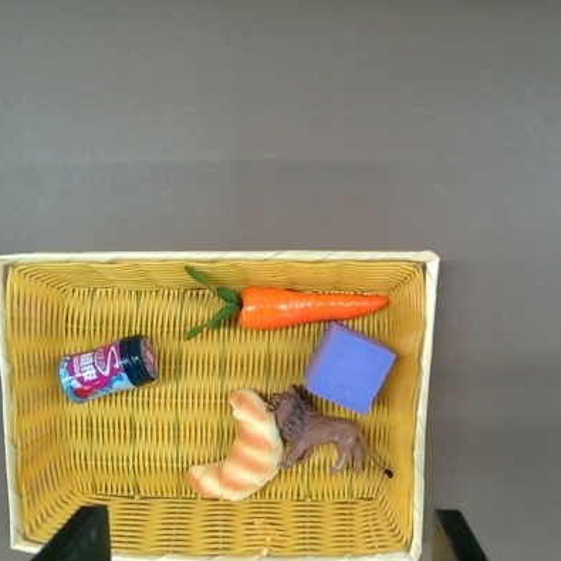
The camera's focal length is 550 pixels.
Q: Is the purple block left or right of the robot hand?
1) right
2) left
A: 1) right
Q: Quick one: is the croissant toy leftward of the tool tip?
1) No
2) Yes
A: 2) Yes
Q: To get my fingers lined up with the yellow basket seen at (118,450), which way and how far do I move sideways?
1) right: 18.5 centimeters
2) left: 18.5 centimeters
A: 2) left: 18.5 centimeters
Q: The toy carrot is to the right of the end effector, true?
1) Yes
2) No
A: 2) No
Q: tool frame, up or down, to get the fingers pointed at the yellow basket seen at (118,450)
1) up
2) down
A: 2) down
